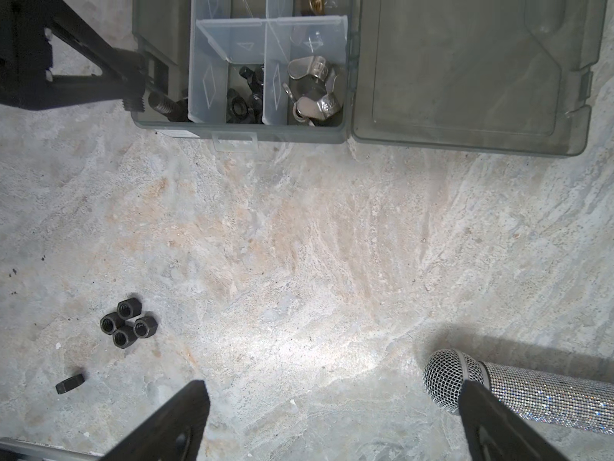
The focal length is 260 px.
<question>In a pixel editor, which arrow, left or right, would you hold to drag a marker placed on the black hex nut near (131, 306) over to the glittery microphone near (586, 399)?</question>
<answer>right</answer>
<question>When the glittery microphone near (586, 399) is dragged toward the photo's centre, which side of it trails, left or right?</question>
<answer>right</answer>
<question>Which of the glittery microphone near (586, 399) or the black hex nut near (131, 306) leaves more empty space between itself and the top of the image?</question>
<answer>the glittery microphone</answer>
